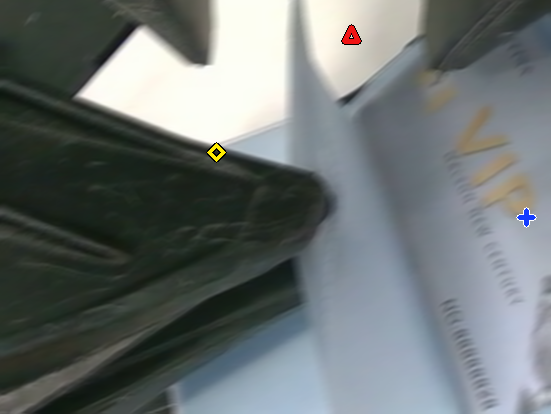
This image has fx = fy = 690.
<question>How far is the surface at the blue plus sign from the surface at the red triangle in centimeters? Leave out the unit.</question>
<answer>8.0</answer>
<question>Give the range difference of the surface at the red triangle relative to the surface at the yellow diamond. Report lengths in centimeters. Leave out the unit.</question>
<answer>7.7</answer>
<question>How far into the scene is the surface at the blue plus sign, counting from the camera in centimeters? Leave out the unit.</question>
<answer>15.5</answer>
